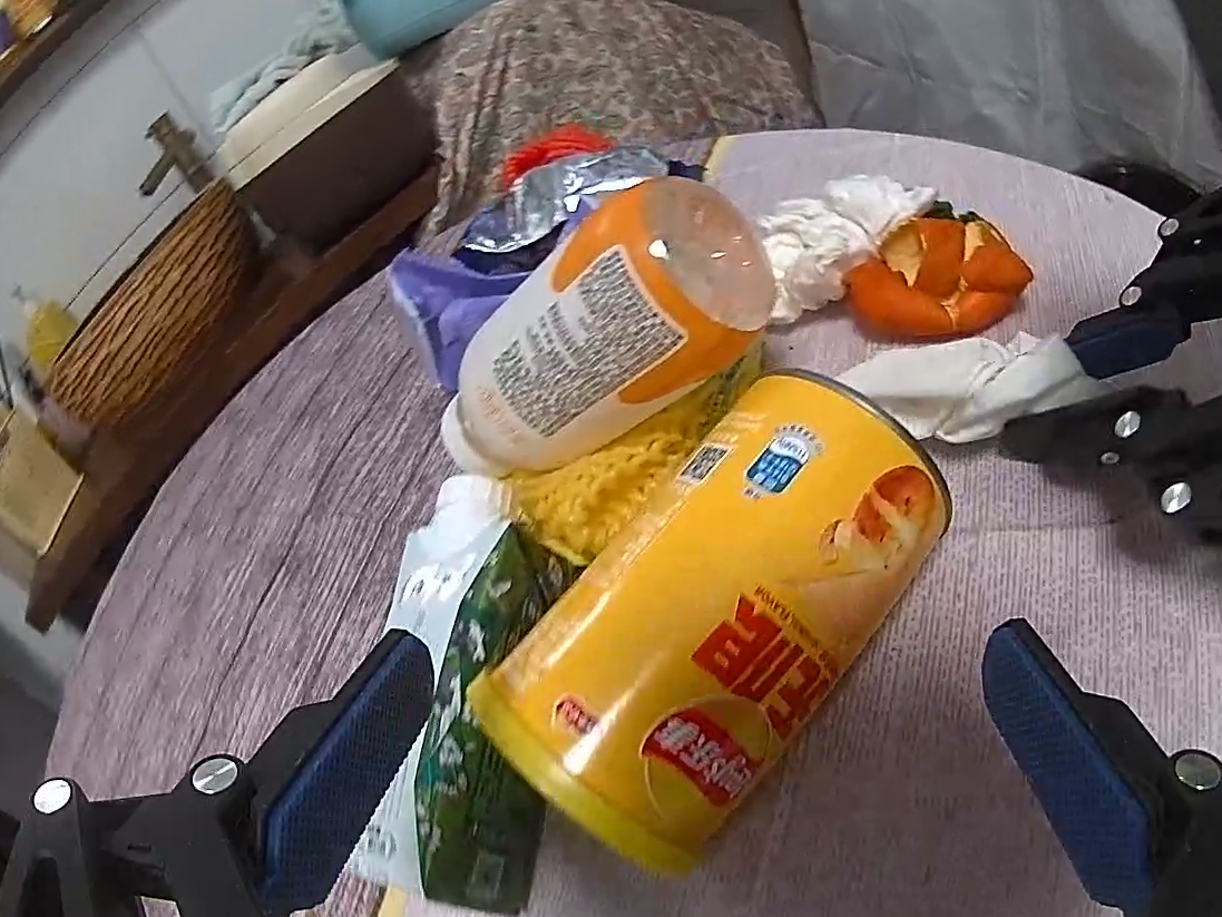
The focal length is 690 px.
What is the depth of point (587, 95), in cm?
76.6
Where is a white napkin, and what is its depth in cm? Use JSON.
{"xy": [944, 389], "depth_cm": 20.2}
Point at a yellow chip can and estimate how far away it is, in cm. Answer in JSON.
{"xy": [696, 645], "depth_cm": 13.4}
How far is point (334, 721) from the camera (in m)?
0.08
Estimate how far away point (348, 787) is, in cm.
7.5
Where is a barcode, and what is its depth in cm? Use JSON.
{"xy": [709, 455], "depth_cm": 16.3}
